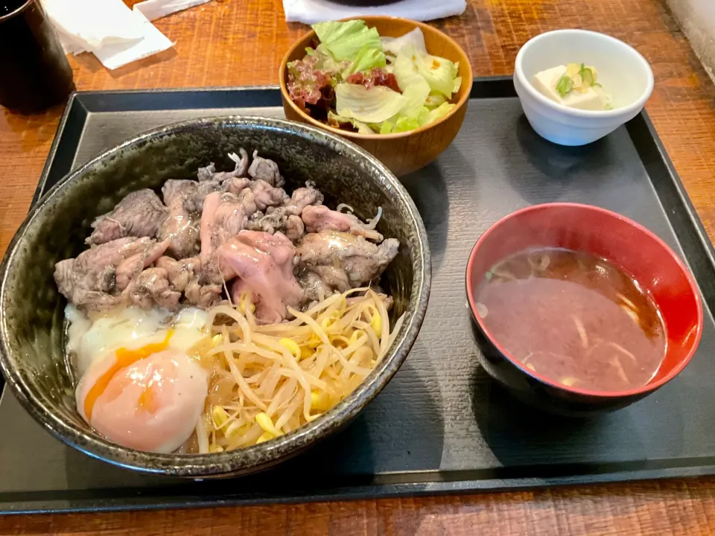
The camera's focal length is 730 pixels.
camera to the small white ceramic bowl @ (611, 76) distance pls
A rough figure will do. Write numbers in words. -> forty-seven centimetres
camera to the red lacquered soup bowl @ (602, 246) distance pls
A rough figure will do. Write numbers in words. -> thirty-seven centimetres
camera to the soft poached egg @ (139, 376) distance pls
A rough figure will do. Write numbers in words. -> thirty-two centimetres
